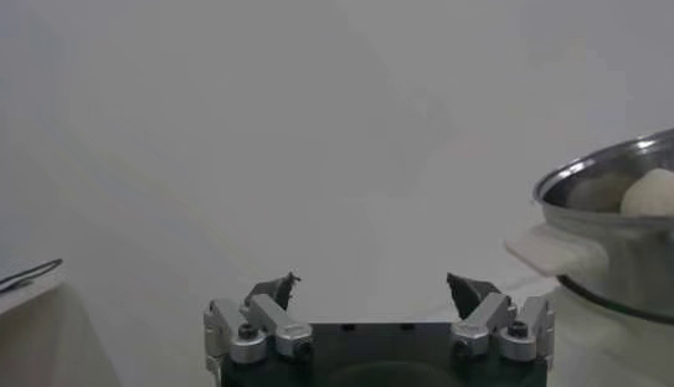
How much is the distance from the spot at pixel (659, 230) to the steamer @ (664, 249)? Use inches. 0.5
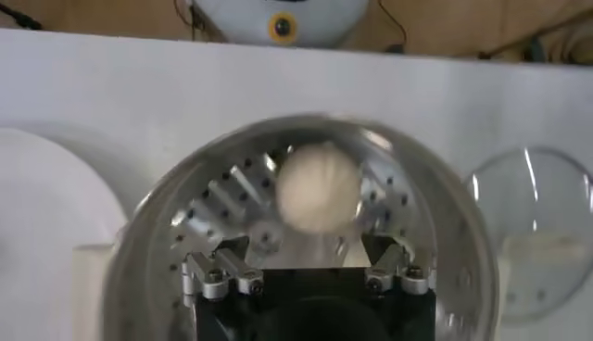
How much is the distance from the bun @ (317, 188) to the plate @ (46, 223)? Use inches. 14.8
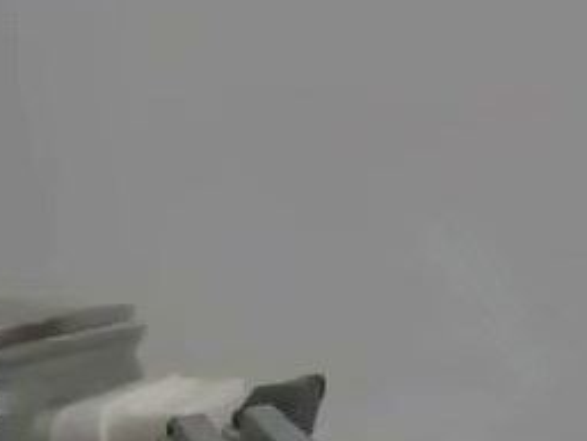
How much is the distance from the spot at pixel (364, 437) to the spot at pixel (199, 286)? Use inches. 7.8
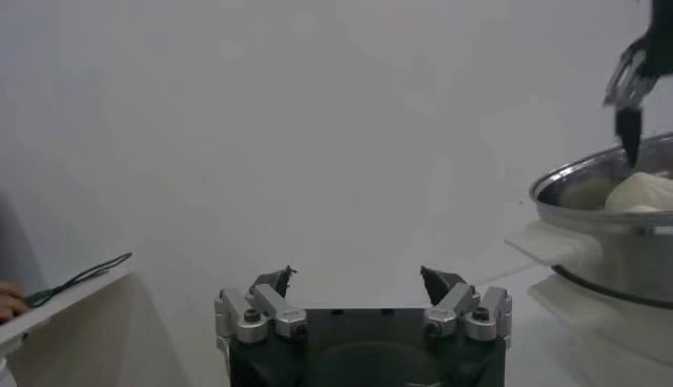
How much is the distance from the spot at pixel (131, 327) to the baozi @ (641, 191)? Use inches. 35.2
